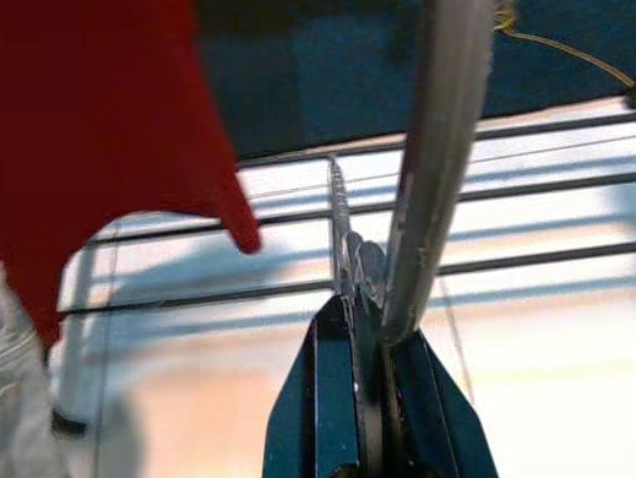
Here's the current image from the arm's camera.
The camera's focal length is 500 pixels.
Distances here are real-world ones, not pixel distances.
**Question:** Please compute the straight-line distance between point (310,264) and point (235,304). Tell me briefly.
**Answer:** They're about 131 mm apart.

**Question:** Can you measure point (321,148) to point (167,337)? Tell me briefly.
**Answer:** My estimate is 410 mm.

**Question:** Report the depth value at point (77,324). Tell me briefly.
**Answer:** Estimated at 771 mm.

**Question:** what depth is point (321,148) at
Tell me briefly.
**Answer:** Roughly 881 mm.

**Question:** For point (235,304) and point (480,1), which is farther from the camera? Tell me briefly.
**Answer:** I think point (235,304).

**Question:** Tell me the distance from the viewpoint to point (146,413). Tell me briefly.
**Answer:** Somewhere near 698 mm.

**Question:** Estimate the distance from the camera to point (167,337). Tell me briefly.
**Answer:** Point (167,337) sits about 749 mm away.

